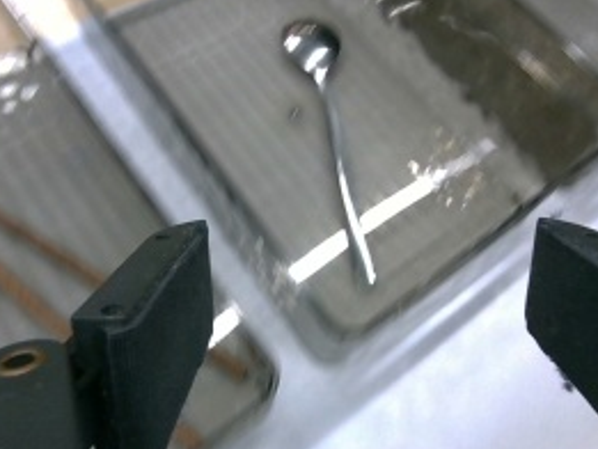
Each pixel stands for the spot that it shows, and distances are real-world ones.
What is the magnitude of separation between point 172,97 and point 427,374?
21.0cm

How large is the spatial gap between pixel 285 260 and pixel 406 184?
0.083 m

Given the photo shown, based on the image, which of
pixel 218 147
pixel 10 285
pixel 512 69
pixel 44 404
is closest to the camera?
pixel 44 404

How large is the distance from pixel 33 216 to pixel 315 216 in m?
0.144

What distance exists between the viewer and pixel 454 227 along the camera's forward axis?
27.1cm

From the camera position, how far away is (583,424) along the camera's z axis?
232 mm

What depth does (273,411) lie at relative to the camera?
9.05 inches

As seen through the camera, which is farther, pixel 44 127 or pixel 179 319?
pixel 44 127

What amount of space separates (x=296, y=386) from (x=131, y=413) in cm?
17.4

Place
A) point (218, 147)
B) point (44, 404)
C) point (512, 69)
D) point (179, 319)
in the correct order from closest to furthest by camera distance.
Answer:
1. point (44, 404)
2. point (179, 319)
3. point (218, 147)
4. point (512, 69)

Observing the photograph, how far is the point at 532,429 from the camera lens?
9.06 inches

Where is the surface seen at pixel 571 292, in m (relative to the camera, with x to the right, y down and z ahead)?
(0.047, 0.012, 0.083)

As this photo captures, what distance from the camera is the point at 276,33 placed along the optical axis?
0.324 meters

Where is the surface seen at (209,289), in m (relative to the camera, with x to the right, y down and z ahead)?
(-0.017, 0.013, 0.099)

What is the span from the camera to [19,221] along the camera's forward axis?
0.855ft

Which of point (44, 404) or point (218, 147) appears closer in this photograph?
point (44, 404)

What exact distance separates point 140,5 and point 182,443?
264 mm

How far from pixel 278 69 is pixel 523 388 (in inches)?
8.98

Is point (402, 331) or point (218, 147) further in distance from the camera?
point (218, 147)

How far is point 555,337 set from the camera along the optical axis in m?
0.088

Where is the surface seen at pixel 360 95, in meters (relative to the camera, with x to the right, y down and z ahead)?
(0.039, -0.080, 0.306)

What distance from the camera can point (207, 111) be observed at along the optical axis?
29.5cm

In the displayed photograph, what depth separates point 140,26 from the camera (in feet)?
1.048
